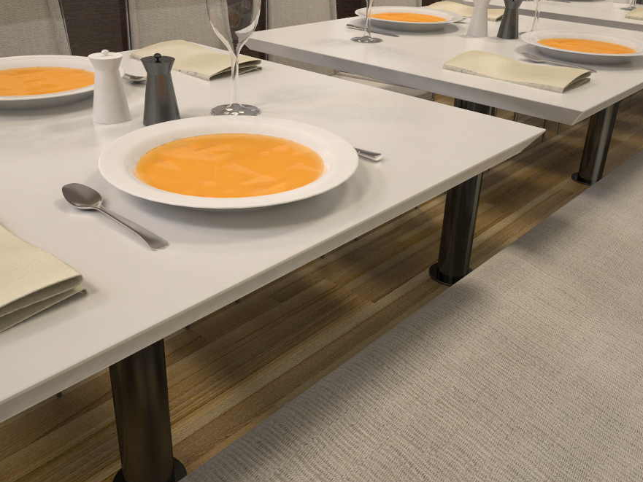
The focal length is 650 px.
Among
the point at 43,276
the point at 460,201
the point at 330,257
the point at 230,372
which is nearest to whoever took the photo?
the point at 43,276

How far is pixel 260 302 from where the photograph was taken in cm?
194

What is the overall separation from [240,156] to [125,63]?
0.67 metres

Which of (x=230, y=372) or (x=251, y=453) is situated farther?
(x=230, y=372)

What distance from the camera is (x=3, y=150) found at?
0.88 metres

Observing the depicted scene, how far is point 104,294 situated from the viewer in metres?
0.58

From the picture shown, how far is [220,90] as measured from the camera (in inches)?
46.9

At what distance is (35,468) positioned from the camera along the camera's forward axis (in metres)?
1.37

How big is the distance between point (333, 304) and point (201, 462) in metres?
0.68

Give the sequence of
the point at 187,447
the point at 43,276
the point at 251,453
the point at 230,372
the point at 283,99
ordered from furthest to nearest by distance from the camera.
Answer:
1. the point at 230,372
2. the point at 187,447
3. the point at 283,99
4. the point at 251,453
5. the point at 43,276

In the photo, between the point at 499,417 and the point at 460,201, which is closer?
the point at 499,417

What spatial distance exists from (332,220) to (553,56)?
1.08m

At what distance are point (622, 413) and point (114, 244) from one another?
2.36 ft

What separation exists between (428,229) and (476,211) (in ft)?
1.44

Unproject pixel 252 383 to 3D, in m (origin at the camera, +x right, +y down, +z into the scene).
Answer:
(-0.17, 0.35, 1.62)

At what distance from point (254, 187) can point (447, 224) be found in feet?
4.40

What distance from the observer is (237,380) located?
1.63 metres

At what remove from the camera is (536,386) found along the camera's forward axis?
3.02ft

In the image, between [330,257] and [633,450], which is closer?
[633,450]

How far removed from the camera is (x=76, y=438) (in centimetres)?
144

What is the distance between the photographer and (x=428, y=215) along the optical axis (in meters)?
2.51

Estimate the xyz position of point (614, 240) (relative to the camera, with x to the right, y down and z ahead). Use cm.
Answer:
(58, 0, 129)

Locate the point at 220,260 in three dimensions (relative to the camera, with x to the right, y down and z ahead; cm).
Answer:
(-10, 2, 64)
